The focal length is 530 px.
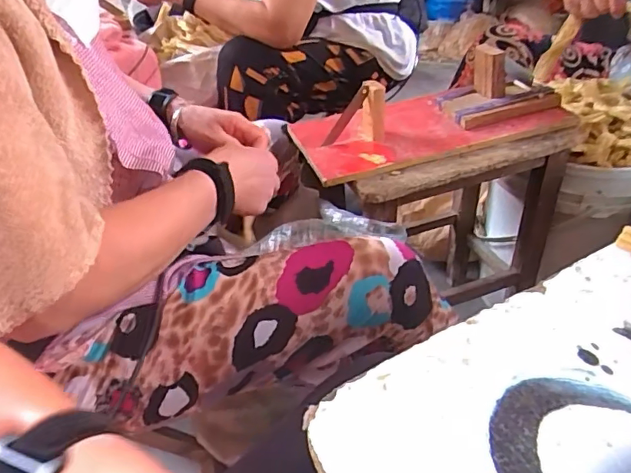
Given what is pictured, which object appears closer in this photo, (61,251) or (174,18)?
(61,251)

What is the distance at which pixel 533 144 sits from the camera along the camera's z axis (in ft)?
2.341

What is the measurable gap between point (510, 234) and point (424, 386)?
2.086ft

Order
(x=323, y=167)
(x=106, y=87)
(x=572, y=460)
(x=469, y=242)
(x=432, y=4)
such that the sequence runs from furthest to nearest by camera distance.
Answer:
(x=432, y=4), (x=469, y=242), (x=323, y=167), (x=106, y=87), (x=572, y=460)

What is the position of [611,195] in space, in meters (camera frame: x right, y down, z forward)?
(0.435, -0.060, 0.777)

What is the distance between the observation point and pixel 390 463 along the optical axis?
0.998ft

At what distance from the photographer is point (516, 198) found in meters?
0.866

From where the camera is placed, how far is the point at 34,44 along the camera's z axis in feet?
1.294

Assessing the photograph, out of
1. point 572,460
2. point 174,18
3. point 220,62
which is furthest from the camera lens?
point 174,18

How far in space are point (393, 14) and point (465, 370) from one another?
40.89 inches

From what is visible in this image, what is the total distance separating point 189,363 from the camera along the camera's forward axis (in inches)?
20.02

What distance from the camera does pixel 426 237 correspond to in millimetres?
1122

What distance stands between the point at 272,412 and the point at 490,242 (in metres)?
0.511

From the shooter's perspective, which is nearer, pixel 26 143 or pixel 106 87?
pixel 26 143

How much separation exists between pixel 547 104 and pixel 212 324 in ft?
1.858

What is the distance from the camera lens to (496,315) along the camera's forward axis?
15.27 inches

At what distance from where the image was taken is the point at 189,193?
479 millimetres

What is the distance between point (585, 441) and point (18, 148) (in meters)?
0.394

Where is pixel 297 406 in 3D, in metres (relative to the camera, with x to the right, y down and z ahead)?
(-0.026, 0.242, 0.751)

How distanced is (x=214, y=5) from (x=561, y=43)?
0.675m

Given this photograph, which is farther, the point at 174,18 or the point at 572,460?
the point at 174,18

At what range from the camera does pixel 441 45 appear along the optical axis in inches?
89.09

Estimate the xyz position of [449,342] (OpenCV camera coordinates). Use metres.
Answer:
(0.094, 0.074, 0.370)
